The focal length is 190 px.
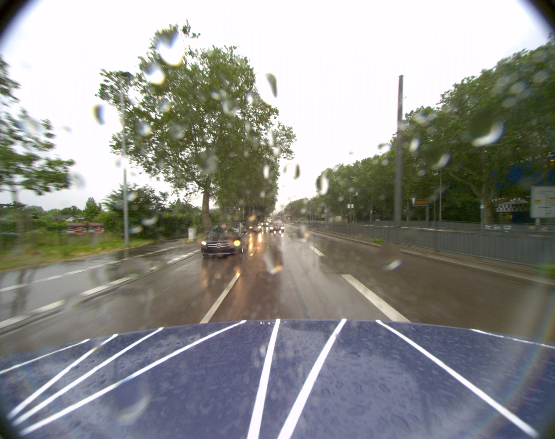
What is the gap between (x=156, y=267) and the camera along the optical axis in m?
7.18

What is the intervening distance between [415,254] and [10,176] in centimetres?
1617

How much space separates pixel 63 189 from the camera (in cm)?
817

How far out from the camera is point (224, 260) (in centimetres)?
813

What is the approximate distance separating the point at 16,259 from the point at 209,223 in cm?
1294

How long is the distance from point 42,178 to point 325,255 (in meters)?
11.9

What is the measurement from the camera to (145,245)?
13.6 meters

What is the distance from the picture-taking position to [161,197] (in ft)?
62.5

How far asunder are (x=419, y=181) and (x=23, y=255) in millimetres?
41123

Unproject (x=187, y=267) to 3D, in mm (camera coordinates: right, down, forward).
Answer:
(-3453, 1735, 7389)

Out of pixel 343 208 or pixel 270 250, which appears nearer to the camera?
pixel 270 250

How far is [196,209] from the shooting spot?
177 ft

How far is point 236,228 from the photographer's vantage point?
10.7 m

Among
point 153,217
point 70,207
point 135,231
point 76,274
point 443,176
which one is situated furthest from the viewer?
point 70,207

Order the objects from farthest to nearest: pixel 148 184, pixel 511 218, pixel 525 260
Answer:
pixel 511 218, pixel 148 184, pixel 525 260

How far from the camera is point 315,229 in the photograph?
84.4 ft

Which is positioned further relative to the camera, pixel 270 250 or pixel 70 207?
pixel 70 207

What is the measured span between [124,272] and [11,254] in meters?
6.87

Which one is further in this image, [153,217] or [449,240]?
[153,217]

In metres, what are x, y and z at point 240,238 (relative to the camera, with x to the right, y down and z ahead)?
(-1.77, 0.76, 8.94)

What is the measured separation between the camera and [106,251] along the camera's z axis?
10204 millimetres

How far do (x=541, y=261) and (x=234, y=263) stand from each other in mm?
8485

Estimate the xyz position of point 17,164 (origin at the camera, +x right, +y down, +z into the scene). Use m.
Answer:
(-9.70, -2.11, 7.24)
